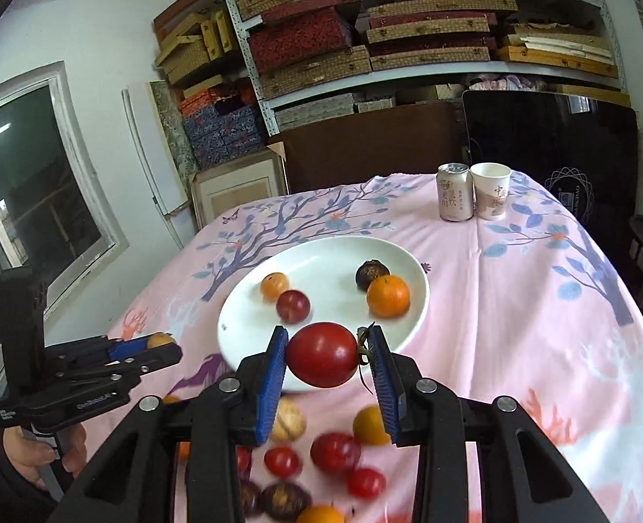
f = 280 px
> Work out whether the red tomato @ [323, 354] or point [434, 350] is the more distant one.
Point [434, 350]
> Work out whether point [371, 37] or point [302, 491] is the more distant one.
Point [371, 37]
> Work out whether point [387, 317] or point [476, 217] is the more distant one.
Point [476, 217]
> Work out whether point [435, 122] or point [426, 346] is the more distant one.
Point [435, 122]
